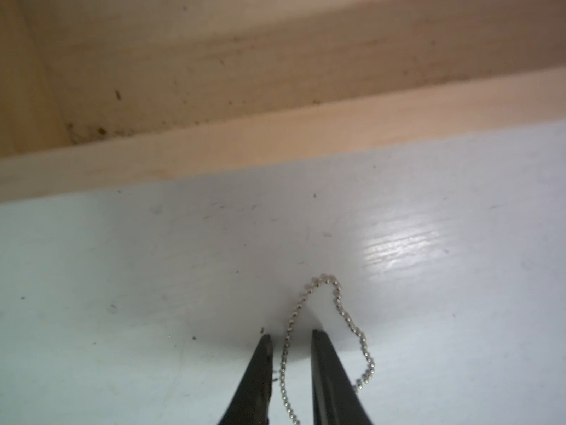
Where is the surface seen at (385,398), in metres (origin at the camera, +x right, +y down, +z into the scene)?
(0.040, 0.067, 0.090)

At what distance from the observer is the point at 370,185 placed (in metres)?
0.06

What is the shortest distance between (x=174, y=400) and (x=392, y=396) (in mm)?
85

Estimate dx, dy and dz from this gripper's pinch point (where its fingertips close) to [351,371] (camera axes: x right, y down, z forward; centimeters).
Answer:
(2.0, 0.5, -0.9)

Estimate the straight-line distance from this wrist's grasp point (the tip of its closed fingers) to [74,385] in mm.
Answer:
88

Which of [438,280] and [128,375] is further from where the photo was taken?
[128,375]

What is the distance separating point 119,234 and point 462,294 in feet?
0.35

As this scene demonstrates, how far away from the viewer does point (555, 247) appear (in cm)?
6.6

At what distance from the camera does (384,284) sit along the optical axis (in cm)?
7.3

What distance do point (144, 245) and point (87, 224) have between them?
1.7 cm

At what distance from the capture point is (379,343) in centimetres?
8.1

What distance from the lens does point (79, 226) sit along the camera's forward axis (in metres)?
0.07

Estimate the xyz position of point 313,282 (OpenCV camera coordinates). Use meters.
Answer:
(0.010, 0.021, 0.075)

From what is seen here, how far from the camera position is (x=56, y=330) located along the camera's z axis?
0.294 feet

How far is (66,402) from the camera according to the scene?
103 millimetres

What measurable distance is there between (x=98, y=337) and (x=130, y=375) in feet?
0.06

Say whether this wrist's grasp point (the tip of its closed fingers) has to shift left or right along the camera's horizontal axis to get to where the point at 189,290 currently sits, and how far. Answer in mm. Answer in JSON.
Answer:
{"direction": "left", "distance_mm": 35}

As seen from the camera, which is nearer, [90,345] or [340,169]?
[340,169]

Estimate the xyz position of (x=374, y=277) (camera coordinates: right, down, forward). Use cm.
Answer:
(2.9, 1.9, 7.3)

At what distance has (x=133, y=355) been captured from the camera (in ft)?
0.30

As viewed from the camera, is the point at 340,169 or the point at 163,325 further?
the point at 163,325

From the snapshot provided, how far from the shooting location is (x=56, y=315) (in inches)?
3.43

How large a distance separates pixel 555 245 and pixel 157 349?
133 millimetres

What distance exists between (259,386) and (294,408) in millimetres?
39

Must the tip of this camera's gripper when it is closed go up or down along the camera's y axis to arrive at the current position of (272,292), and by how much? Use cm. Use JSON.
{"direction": "up", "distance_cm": 2.6}
